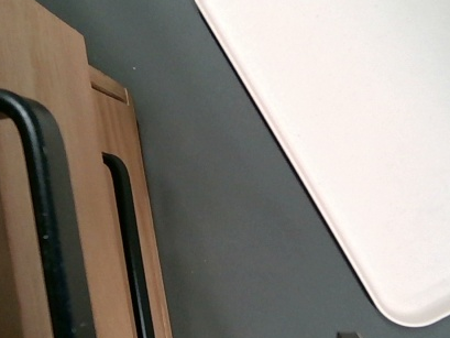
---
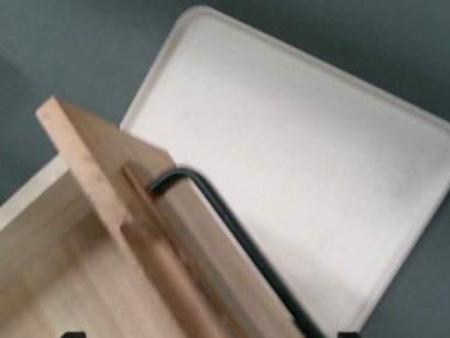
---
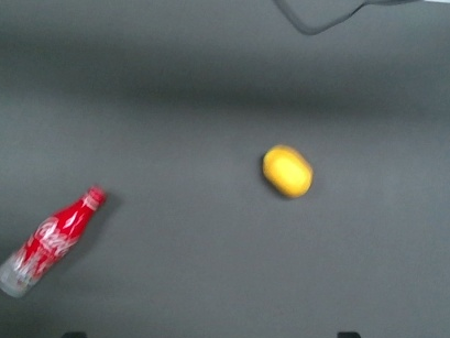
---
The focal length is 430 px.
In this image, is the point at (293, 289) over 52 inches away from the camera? No.
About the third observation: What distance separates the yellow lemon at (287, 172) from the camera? 24.3 inches.
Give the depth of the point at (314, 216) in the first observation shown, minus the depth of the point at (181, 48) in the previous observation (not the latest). -6.9 inches.
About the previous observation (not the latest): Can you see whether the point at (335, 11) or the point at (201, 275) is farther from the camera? The point at (335, 11).
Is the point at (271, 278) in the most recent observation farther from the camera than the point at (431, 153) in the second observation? Yes.
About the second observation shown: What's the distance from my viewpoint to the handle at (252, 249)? 8.6 inches.
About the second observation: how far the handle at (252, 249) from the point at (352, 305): 11.3 inches.
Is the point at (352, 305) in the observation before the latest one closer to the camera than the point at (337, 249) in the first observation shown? No.
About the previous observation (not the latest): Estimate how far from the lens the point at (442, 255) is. 17.0 inches.
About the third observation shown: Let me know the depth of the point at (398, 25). 26.8 inches.
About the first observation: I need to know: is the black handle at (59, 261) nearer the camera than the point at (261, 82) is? Yes.
